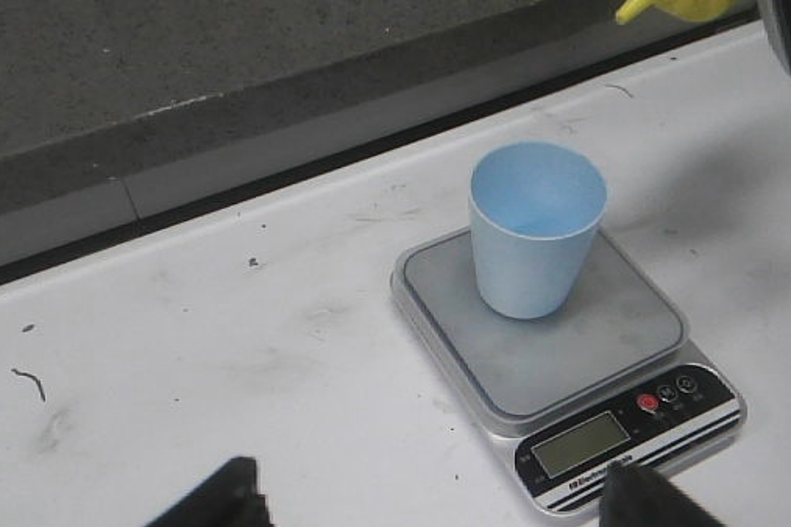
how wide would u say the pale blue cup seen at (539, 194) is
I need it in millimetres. Probably around 66 mm.
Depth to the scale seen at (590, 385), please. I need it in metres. About 0.435 m from the camera.
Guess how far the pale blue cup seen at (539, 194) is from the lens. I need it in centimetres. About 43.9 cm from the camera.
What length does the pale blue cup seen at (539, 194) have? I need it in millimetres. 99 mm end to end.
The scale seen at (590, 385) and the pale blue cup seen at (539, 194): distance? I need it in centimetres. approx 11.4 cm
